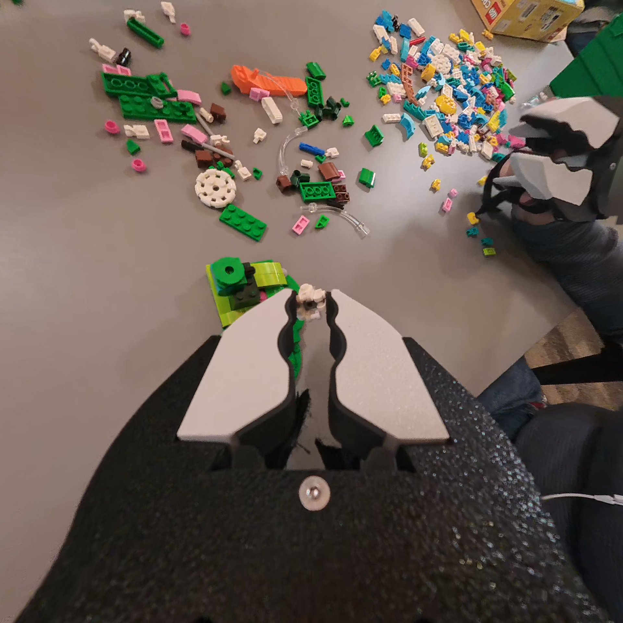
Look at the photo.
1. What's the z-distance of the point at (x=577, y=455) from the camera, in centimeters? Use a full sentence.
Along the camera's viewing axis, the point at (x=577, y=455) is 28.5 centimeters out.
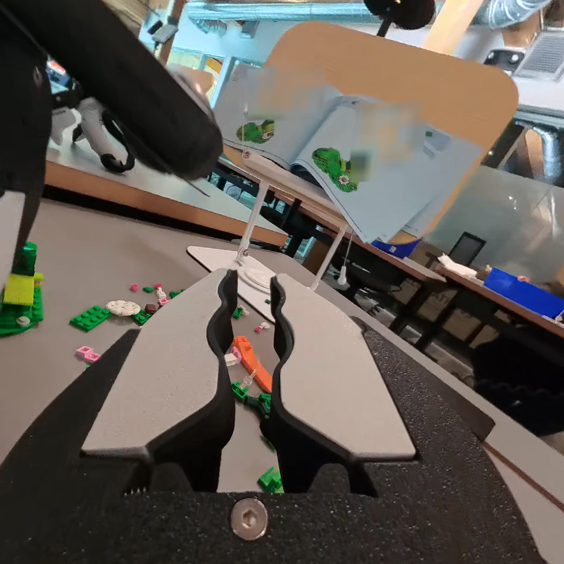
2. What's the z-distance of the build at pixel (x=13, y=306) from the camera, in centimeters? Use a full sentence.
Along the camera's viewing axis, the build at pixel (x=13, y=306) is 20.3 centimeters out.
